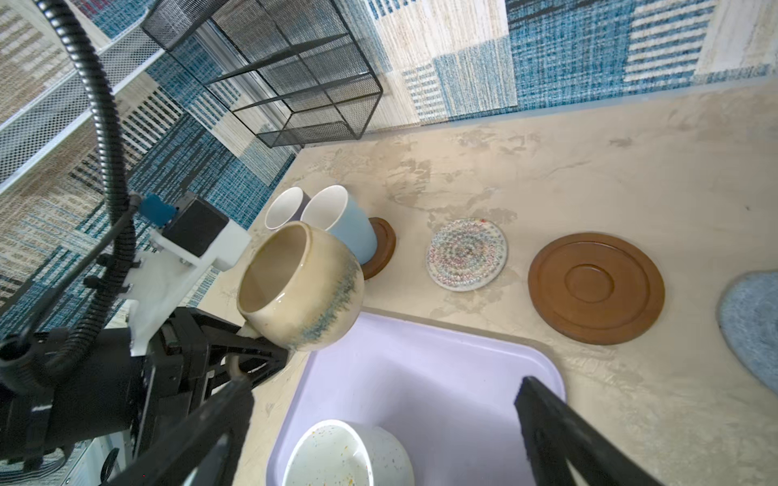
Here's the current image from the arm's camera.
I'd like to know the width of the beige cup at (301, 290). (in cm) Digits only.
11.2
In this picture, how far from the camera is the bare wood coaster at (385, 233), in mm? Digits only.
448
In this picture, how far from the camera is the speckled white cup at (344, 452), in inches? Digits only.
11.3
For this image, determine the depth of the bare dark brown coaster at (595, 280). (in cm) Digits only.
27.5
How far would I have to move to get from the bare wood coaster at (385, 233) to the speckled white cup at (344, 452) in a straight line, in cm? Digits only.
27.5
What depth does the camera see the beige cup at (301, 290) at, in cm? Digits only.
20.4
